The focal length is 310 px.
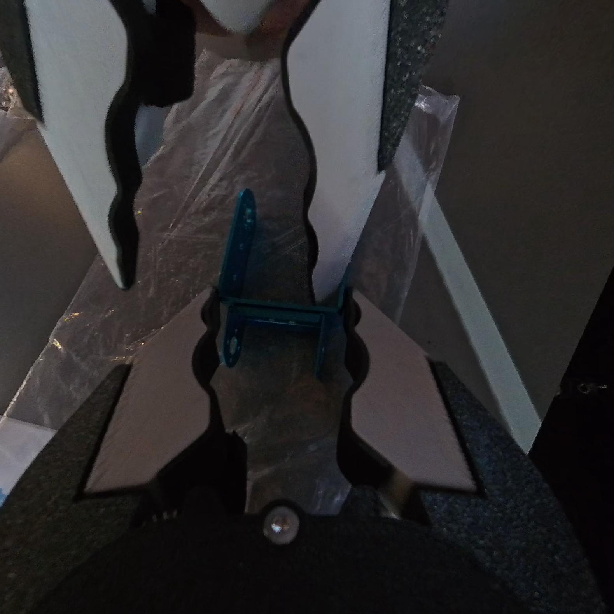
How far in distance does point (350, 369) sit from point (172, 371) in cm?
6.1

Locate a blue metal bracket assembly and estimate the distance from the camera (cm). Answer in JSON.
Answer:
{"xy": [272, 314], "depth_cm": 13.7}

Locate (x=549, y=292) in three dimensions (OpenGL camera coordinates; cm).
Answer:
(10.8, 0.6, -15.0)

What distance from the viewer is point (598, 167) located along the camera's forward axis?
0.167m

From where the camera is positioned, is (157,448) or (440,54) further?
(440,54)

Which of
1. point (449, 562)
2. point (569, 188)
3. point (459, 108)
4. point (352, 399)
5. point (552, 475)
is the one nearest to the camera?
point (449, 562)

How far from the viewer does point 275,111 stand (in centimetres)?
20.3

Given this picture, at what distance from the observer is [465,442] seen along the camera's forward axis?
0.231 ft

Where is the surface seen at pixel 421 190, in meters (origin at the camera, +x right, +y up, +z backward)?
(0.059, 0.061, -0.174)

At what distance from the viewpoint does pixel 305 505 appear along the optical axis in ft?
0.427

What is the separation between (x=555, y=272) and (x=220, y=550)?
0.173 meters

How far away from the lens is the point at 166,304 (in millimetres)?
168

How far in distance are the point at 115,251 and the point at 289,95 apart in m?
0.081

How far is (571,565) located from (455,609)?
24mm

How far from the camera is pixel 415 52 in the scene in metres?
0.081

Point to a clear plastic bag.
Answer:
[216,130]

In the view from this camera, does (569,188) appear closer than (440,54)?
Yes

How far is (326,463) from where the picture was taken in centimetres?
13.5

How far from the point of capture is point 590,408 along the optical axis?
0.438 ft
